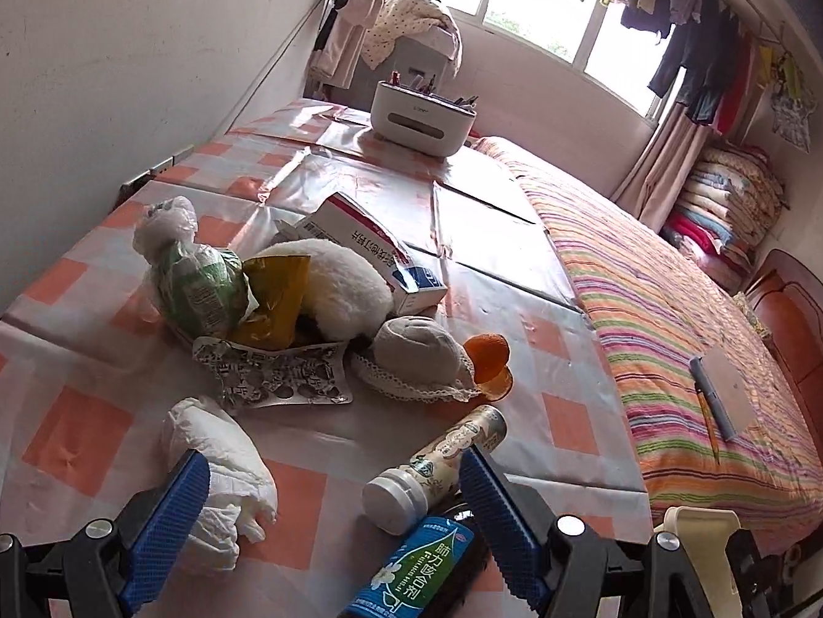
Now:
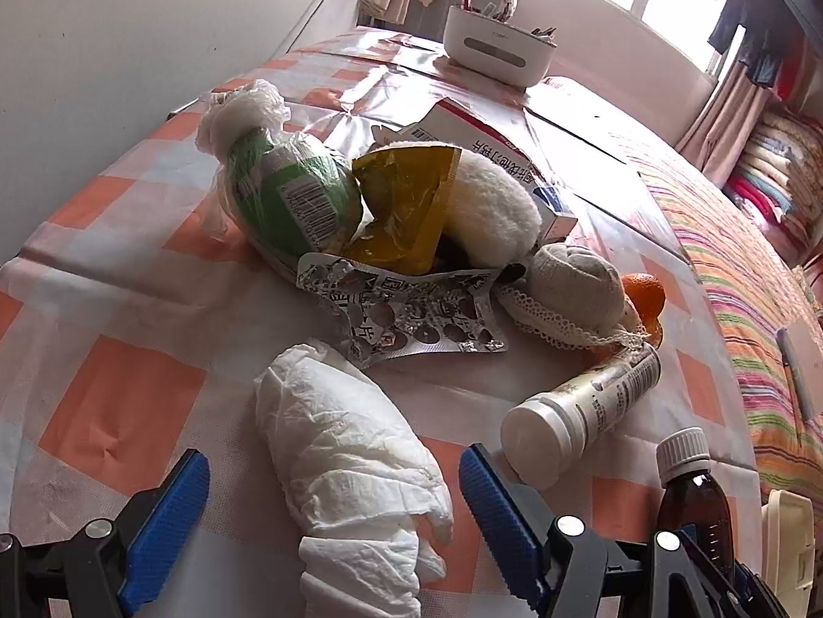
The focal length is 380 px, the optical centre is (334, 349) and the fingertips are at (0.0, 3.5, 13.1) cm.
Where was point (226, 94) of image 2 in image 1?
[153, 208]
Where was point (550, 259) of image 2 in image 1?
[387, 332]
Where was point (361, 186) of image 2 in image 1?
[248, 281]
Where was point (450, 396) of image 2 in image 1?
[300, 435]
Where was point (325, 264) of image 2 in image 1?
[212, 344]
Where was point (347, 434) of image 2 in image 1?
[206, 450]
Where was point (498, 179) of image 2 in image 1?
[350, 270]
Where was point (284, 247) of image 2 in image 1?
[187, 331]
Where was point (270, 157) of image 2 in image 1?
[178, 265]
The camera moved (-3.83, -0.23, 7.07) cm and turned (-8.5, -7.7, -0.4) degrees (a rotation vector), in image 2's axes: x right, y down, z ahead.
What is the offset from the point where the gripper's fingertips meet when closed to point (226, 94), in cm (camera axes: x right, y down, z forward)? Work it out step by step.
In image 1: (153, 208)
Lens distortion: too large to triangulate
Estimated depth ≈ 15.5 cm
Right of the camera ≈ -5.5 cm
Down from the camera ≈ -12.9 cm
Offset = (right, down, depth) - fingertips = (-5.5, -12.9, 15.5) - (0.0, 3.5, 13.1) = (-5.5, -16.4, 2.4) cm
Between the fingers? no
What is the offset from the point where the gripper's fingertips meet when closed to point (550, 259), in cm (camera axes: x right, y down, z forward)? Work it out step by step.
In image 1: (387, 332)
Lens distortion: too large to triangulate
Estimated depth ≈ 15.6 cm
Right of the camera ≈ 10.3 cm
Down from the camera ≈ -4.3 cm
Offset = (right, down, depth) - fingertips = (10.3, -4.3, 15.6) - (0.0, 3.5, 13.1) = (10.3, -7.8, 2.5) cm
Between the fingers? no
